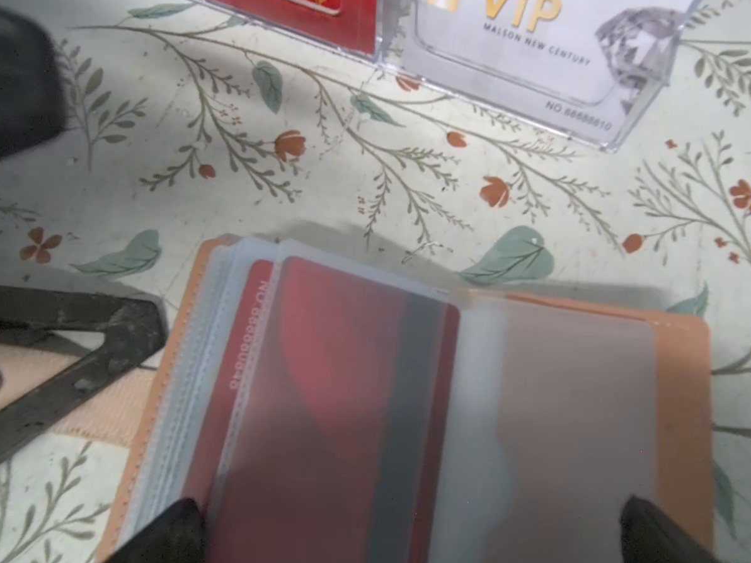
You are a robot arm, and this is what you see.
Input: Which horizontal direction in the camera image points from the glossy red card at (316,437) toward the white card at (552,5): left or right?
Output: right
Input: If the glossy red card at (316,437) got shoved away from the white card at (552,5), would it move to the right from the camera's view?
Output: no
